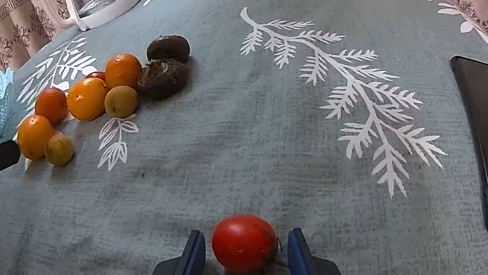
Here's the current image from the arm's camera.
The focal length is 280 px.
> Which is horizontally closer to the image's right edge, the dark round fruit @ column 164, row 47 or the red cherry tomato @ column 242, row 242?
the red cherry tomato
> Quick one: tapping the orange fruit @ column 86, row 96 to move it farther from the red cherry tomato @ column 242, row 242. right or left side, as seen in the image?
right
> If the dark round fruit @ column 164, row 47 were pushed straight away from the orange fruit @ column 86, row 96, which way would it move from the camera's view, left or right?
right
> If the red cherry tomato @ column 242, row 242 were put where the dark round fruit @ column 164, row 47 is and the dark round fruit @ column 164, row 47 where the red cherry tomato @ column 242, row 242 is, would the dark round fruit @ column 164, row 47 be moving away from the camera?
no
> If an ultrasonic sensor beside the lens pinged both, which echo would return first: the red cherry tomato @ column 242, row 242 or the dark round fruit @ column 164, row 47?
the red cherry tomato
